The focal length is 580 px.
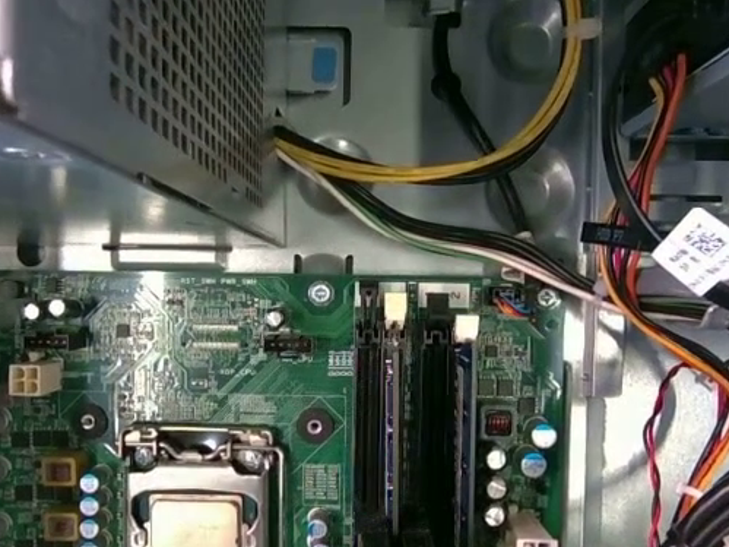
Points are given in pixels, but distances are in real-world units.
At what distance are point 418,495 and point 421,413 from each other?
0.085ft

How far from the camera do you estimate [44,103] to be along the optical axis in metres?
0.052

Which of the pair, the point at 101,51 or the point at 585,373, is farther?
the point at 585,373

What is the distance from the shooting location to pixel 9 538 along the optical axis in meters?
0.185

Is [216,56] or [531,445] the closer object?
[216,56]

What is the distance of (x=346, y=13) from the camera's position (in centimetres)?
20.0

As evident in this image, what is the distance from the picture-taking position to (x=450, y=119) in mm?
198

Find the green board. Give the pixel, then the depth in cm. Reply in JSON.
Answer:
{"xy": [215, 347], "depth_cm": 18.7}

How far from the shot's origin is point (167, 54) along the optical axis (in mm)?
86

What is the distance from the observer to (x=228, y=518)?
0.587 feet

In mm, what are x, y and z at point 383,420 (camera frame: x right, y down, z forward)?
(6, 46, 179)

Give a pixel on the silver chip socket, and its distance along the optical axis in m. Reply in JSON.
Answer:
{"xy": [195, 536], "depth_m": 0.179}

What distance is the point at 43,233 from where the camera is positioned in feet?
0.526

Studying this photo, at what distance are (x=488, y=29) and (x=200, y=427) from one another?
162mm

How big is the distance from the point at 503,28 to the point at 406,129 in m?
0.047

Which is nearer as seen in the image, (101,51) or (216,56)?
(101,51)

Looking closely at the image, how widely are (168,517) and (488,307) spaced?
122 millimetres

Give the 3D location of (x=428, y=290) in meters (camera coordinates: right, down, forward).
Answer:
(0.020, 0.005, 0.184)

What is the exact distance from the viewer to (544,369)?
18.6 cm

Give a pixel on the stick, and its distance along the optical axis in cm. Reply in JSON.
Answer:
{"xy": [392, 419], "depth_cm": 17.6}
